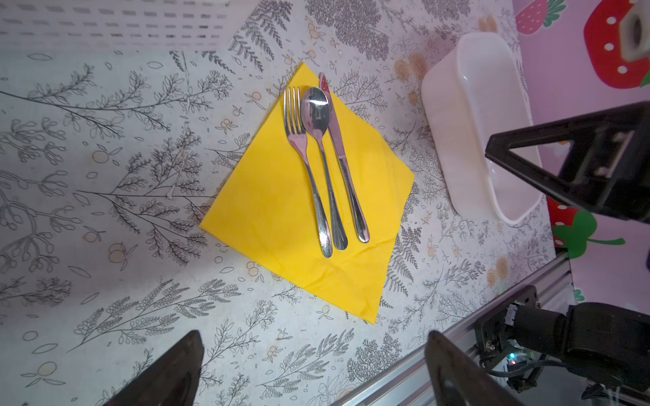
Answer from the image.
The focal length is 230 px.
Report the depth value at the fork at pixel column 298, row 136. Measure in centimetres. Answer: Its depth is about 23.9 centimetres.
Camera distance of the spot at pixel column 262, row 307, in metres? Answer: Close to 0.212 metres.
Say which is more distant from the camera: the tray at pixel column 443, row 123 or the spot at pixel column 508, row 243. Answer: Probably the spot at pixel column 508, row 243.
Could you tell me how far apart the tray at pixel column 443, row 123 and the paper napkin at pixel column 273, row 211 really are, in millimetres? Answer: Straight line: 257 millimetres.
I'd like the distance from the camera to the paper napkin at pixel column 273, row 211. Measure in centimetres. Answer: I'd say 22.1 centimetres.
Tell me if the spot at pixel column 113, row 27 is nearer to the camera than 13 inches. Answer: yes
